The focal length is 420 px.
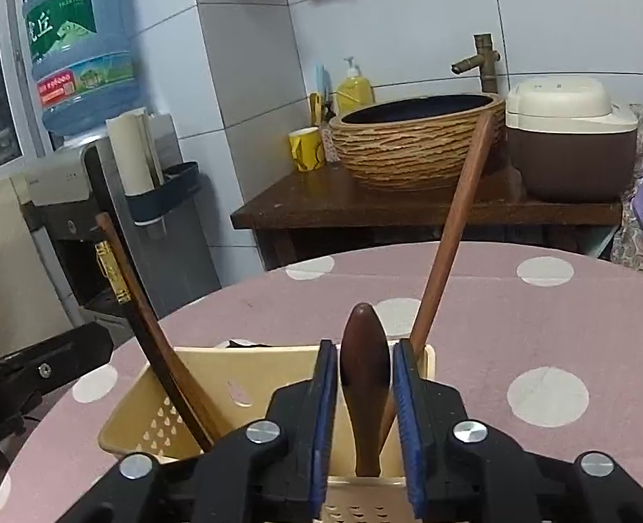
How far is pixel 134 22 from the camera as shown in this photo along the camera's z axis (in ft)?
2.777

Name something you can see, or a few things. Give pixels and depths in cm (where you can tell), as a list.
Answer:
- brown spoon (365, 372): 11.8 cm
- long wooden stick (455, 229)

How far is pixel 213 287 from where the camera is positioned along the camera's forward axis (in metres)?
1.130

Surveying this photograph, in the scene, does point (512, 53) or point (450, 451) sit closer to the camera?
point (450, 451)

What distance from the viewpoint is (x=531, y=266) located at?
46.4 cm

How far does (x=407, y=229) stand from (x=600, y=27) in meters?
0.735

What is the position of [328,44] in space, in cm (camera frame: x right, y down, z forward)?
(0.8, -62.0, 108.5)

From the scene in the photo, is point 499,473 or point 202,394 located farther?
point 202,394

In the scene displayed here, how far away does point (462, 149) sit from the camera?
27.75 inches

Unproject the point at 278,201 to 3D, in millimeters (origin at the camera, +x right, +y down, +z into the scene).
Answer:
(-96, -133, 922)

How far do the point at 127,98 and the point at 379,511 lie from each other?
99.0 centimetres

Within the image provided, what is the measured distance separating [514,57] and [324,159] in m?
0.582

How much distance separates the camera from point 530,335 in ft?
1.198

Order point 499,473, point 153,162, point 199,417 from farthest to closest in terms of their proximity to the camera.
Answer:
point 153,162 > point 199,417 > point 499,473

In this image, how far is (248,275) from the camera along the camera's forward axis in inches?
42.66

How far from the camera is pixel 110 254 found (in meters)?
0.191

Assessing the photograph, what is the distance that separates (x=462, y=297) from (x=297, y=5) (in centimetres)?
102.4

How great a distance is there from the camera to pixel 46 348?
0.129 meters
